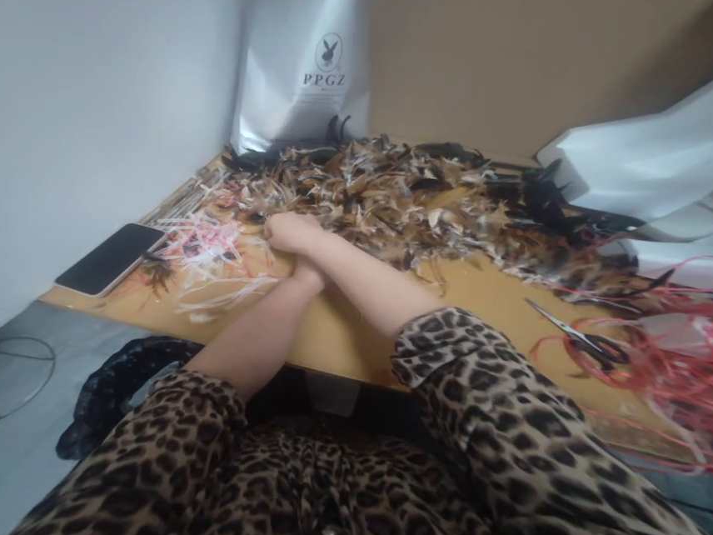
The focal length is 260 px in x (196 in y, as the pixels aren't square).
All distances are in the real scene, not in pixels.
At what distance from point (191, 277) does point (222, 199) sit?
0.752 ft

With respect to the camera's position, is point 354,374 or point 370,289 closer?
point 370,289

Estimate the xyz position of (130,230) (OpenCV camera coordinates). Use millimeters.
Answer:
(-361, -80, 345)

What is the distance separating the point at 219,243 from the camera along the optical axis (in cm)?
37.7

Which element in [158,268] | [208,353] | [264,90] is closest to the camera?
[208,353]

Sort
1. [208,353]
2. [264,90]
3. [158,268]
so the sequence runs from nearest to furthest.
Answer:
[208,353]
[158,268]
[264,90]

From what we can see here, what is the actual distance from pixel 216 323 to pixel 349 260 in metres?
0.202

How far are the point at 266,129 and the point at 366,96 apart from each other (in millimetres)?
234

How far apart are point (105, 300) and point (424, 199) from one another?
51.8cm

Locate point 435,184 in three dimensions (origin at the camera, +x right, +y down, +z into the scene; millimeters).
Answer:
(121, -179, 476)

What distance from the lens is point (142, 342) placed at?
57.8 cm

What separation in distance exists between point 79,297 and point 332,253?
35.2cm

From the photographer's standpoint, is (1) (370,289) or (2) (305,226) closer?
(1) (370,289)

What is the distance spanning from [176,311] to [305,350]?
18.5 centimetres

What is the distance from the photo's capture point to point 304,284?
33.2cm

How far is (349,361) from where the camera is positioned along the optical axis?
0.344 m

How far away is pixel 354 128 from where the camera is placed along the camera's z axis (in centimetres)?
59.1

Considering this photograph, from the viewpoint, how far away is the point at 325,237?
1.078 ft

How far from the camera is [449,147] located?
720 mm

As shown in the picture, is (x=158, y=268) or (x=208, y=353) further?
(x=158, y=268)

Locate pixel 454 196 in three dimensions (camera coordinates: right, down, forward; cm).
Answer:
(14.1, -14.5, 45.9)

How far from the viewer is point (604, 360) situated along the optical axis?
1.490ft

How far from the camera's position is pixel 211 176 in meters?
0.499
